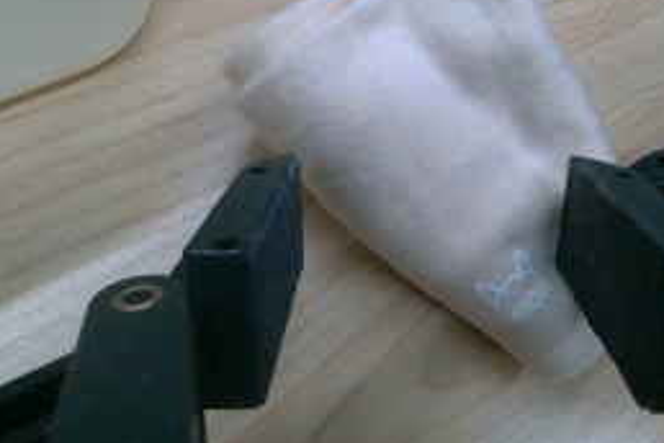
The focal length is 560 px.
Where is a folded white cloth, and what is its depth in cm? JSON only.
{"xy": [438, 130], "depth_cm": 9.5}
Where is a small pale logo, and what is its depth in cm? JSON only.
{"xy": [516, 289], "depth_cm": 9.6}
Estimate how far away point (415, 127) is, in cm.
9.4
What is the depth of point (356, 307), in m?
0.116
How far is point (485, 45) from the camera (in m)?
0.096
